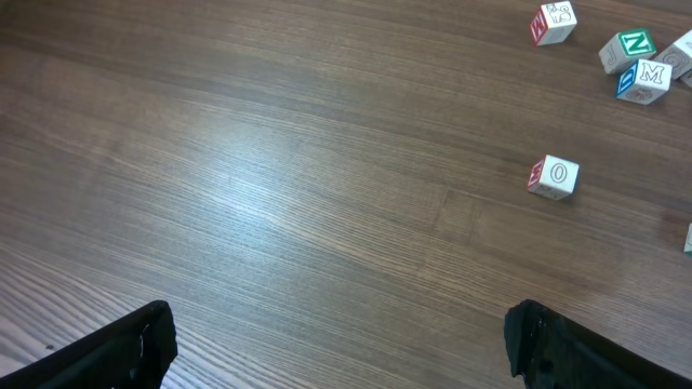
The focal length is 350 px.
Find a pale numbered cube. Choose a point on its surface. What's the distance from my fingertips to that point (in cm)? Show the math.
Where the fingertips would meet: pixel (343, 319), depth ~ 9.5 cm
Pale numbered cube: pixel (644, 79), depth ~ 35.3 cm
Ahead = object depth - fingertip depth = 35.3 - 9.5 = 25.8 cm
Right of the fingertips ~ 30.4 cm
Down from the fingertips ~ -15.2 cm
Distance = sqrt(ahead**2 + right**2 + down**2) = sqrt(25.8**2 + 30.4**2 + (-15.2)**2) = 42.7 cm
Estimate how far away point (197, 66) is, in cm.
42.6
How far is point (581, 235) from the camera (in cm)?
34.4
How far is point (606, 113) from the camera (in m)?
0.38
